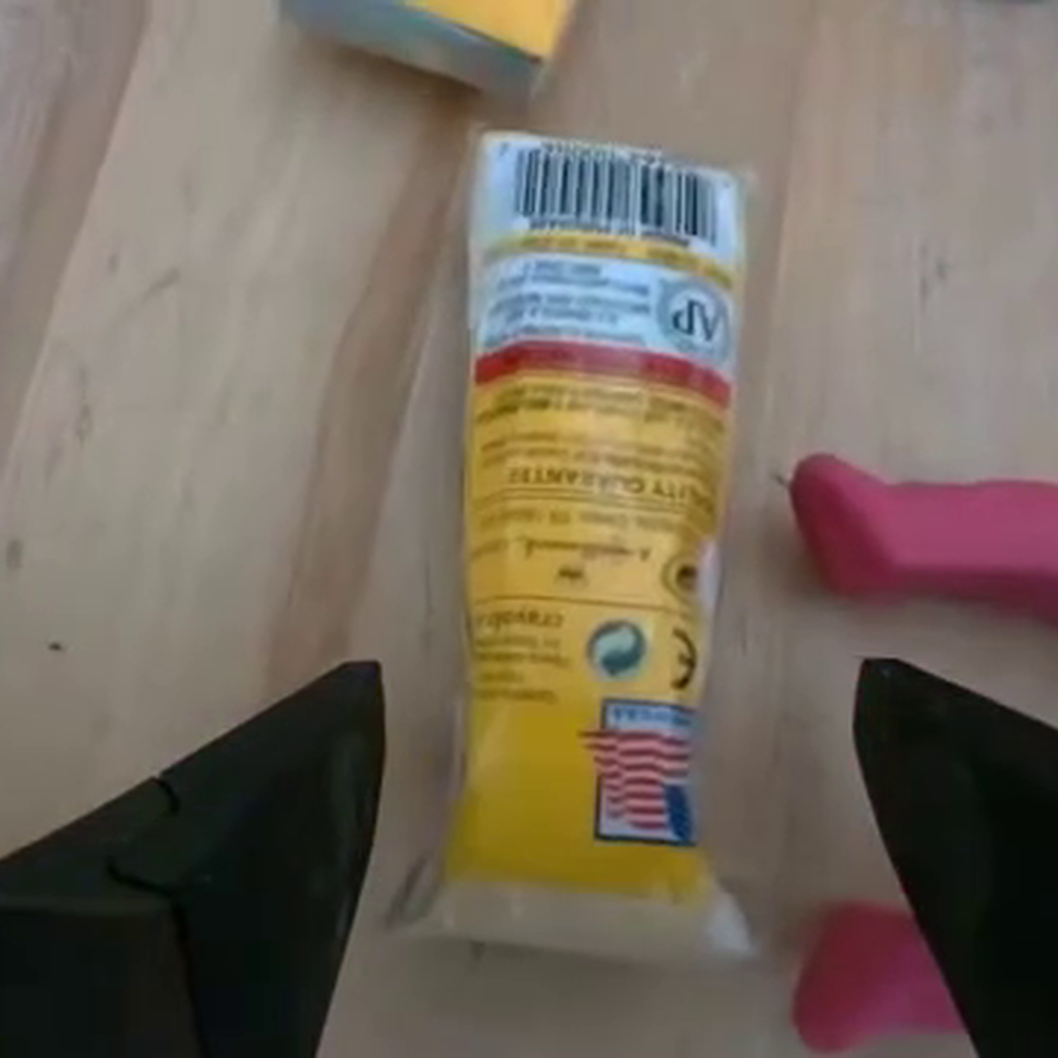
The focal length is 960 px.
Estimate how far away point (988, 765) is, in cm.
8.1
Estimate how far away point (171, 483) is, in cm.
11.6
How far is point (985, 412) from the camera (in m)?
0.12
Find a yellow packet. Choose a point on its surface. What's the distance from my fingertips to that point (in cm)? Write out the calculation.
Where the fingertips would meet: at (620, 700), depth ≈ 10.9 cm
Yellow packet: at (589, 559), depth ≈ 9.4 cm
Forward = object depth - fingertip depth = 9.4 - 10.9 = -1.5 cm
Right of the fingertips ≈ -0.5 cm
Down from the fingertips ≈ -1.6 cm
Straight-line distance = √(forward² + right² + down²) = √((-1.5)² + (-0.5)² + (-1.6)²) = 2.2 cm
